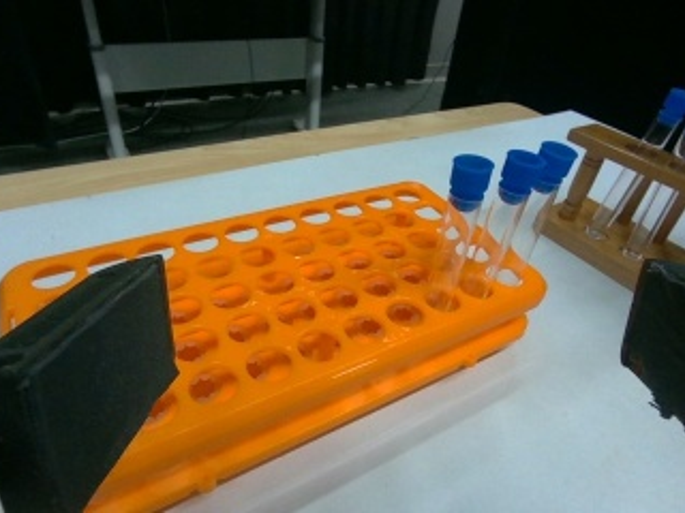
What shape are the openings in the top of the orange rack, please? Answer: The openings are round.
Depth reading at the orange rack at (275,311)? Answer: About 0.208 m
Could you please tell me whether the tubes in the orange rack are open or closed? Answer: They are closed with caps.
What's the depth of the point at (427,152) in this frame? Answer: About 0.476 m
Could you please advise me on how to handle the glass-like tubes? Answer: Grip gently and keep upright.
